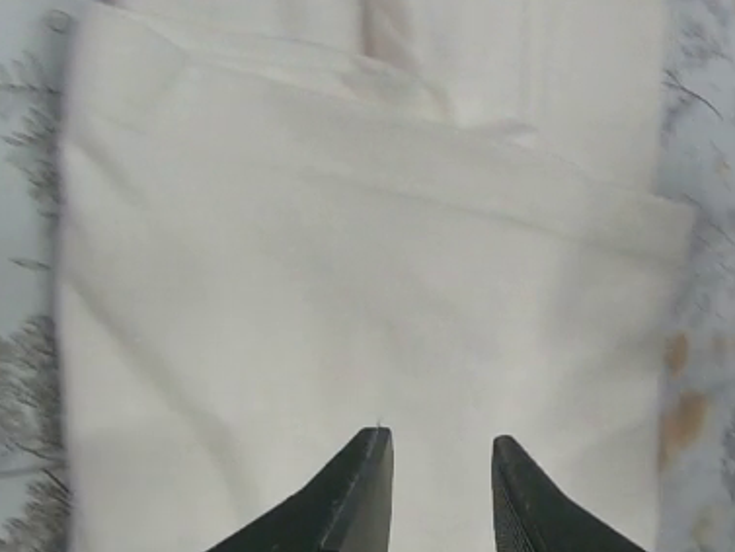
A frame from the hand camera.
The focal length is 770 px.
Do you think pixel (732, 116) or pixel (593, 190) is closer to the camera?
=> Of pixel (732, 116) and pixel (593, 190), nearest the camera position is pixel (593, 190).
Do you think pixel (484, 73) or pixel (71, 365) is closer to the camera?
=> Of pixel (484, 73) and pixel (71, 365), nearest the camera position is pixel (71, 365).
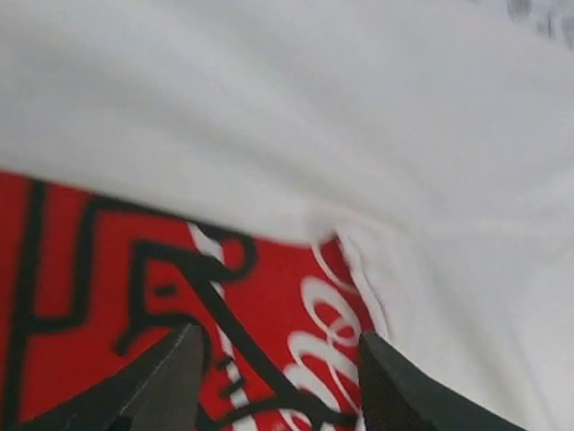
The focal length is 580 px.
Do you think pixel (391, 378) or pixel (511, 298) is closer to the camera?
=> Of pixel (391, 378) and pixel (511, 298), nearest the camera position is pixel (391, 378).
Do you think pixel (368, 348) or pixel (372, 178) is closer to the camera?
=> Of pixel (368, 348) and pixel (372, 178), nearest the camera position is pixel (368, 348).
